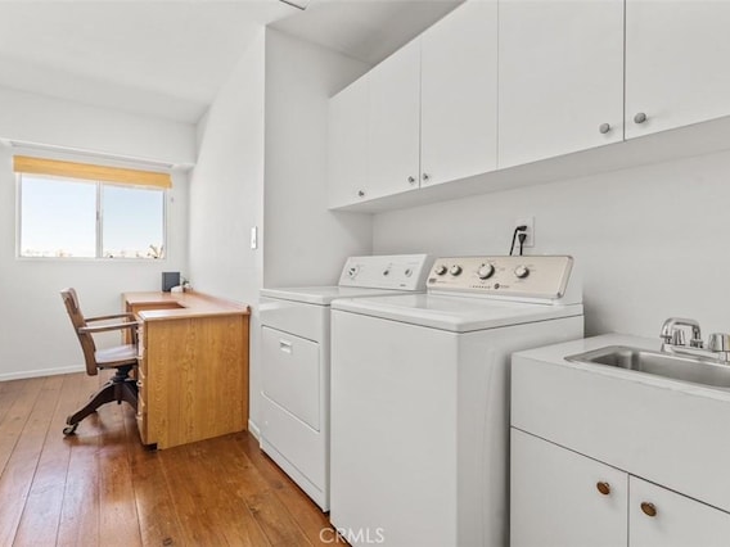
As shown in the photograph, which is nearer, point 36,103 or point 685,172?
point 685,172

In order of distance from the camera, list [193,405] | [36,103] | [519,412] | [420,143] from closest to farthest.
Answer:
[519,412]
[420,143]
[193,405]
[36,103]

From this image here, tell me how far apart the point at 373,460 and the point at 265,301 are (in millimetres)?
1118

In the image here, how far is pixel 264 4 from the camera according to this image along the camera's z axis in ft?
6.91

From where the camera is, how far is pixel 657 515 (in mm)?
819

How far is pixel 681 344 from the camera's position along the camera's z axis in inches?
44.9

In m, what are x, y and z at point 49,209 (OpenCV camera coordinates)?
(-2.94, -0.59, 3.83)

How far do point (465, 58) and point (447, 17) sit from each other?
0.22m

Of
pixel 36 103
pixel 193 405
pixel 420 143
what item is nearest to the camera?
pixel 420 143

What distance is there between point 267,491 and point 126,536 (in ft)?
1.81

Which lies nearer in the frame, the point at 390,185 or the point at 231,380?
the point at 390,185

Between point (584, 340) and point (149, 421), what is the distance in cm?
225

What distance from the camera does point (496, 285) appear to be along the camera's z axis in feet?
5.11

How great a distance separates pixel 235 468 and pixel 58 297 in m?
2.88

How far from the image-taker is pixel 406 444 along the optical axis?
3.97 ft

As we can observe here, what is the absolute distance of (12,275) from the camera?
3647 mm

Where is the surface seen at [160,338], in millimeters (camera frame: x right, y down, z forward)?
(-1164, 370, 2309)

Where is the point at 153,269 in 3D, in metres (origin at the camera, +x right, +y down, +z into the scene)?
(-2.20, -0.05, 4.23)

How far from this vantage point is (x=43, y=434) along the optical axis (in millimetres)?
2498

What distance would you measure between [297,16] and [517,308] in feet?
6.46

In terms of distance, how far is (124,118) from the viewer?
12.2 feet

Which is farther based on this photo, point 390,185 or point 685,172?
point 390,185

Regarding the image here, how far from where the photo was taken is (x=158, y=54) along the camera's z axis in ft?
8.74
